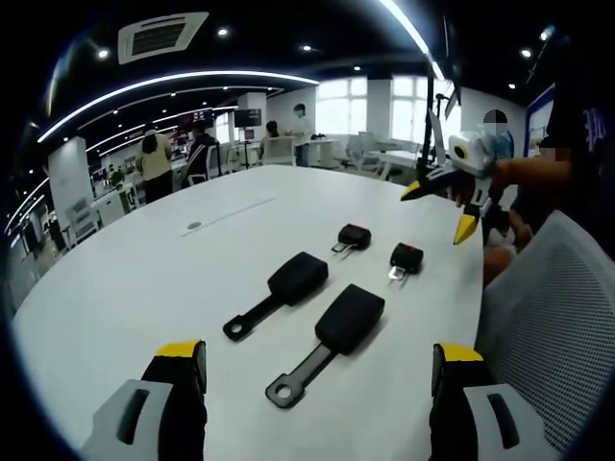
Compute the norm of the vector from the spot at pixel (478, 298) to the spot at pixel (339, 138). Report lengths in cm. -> ~481.1 cm
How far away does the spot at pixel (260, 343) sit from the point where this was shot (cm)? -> ~20.3 cm
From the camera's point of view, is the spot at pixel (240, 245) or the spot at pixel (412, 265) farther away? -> the spot at pixel (240, 245)
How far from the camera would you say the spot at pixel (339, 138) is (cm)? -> ~429.8 cm
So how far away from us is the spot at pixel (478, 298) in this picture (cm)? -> ~23.6 cm
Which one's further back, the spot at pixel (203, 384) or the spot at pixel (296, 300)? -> the spot at pixel (296, 300)
